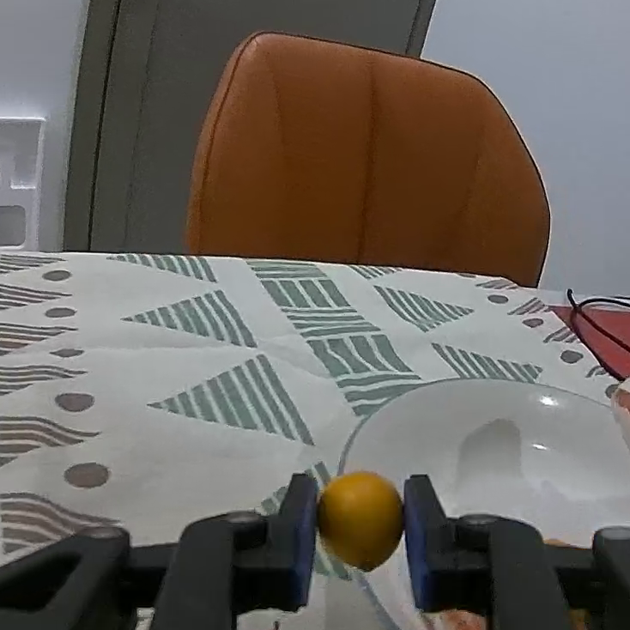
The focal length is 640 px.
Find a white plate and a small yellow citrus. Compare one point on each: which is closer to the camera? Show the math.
White plate: at (544, 457), depth ~ 31.0 cm
Small yellow citrus: at (359, 507), depth ~ 12.9 cm
Comparison: 12.9 < 31.0
Answer: small yellow citrus
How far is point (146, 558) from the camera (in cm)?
9.2
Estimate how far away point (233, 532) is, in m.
0.099
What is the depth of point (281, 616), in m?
0.210
